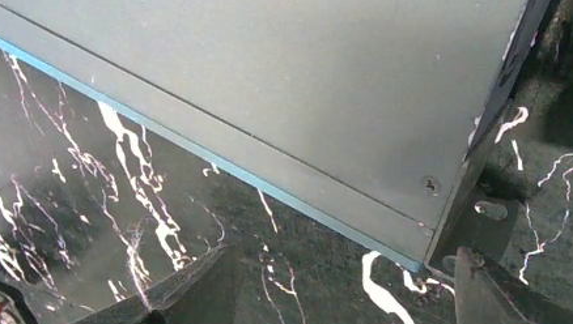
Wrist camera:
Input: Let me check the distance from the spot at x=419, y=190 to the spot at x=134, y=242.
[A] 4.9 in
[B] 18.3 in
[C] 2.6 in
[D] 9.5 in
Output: D
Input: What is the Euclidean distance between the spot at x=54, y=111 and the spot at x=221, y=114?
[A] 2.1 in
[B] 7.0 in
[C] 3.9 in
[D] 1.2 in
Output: B
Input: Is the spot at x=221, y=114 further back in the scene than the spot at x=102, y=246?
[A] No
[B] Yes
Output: A
